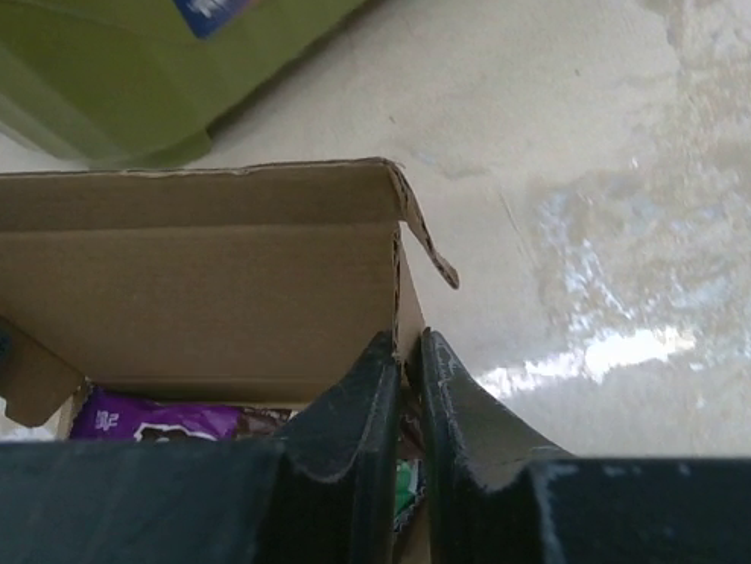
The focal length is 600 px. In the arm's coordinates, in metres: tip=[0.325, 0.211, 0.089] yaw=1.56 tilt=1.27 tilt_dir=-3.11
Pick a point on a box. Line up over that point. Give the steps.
Box: at (210, 286)
Going straight down, the gripper lands at: (407, 345)
Offset right in the image ≈ -0.048 m
Offset up in the image ≈ 0.013 m
Image right, in the arm's axes = (cos(yaw), sin(yaw)) = (cos(1.56), sin(1.56)) = (0.011, 1.000)
Image up, in the arm's axes = (-sin(yaw), cos(yaw)) = (-1.000, 0.011)
Move = offset right × image right + offset up × image up = -0.048 × (0.011, 1.000) + 0.013 × (-1.000, 0.011) = (-0.014, -0.048) m
Target = tip + move = (0.325, 0.211) + (-0.014, -0.048) = (0.311, 0.163) m
Length of the move = √((-0.014)² + (-0.048)²) = 0.050 m
Lined up to begin with (within 0.02 m)? 0.050 ≥ 0.02, so no
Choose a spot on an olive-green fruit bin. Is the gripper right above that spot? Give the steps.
Olive-green fruit bin: at (52, 29)
Going straight down, the gripper lands at: (407, 345)
Offset right in the image ≈ -0.095 m
Offset up in the image ≈ 0.083 m
Image right, in the arm's axes = (cos(yaw), sin(yaw)) = (cos(1.56), sin(1.56)) = (0.011, 1.000)
Image up, in the arm's axes = (-sin(yaw), cos(yaw)) = (-1.000, 0.011)
Move = offset right × image right + offset up × image up = -0.095 × (0.011, 1.000) + 0.083 × (-1.000, 0.011) = (-0.084, -0.094) m
Target = tip + move = (0.325, 0.211) + (-0.084, -0.094) = (0.241, 0.117) m
Length of the move = √((-0.084)² + (-0.094)²) = 0.126 m
Lined up (within 0.02 m)? 0.126 ≥ 0.02, so no
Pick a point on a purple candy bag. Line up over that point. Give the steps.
Purple candy bag: at (108, 415)
Going straight down, the gripper lands at: (407, 345)
Offset right in the image ≈ -0.106 m
Offset up in the image ≈ -0.009 m
Image right, in the arm's axes = (cos(yaw), sin(yaw)) = (cos(1.56), sin(1.56)) = (0.011, 1.000)
Image up, in the arm's axes = (-sin(yaw), cos(yaw)) = (-1.000, 0.011)
Move = offset right × image right + offset up × image up = -0.106 × (0.011, 1.000) + (-0.009) × (-1.000, 0.011) = (0.008, -0.106) m
Target = tip + move = (0.325, 0.211) + (0.008, -0.106) = (0.333, 0.105) m
Length of the move = √(0.008² + (-0.106)²) = 0.106 m
Lined up to begin with (within 0.02 m)? 0.106 ≥ 0.02, so no
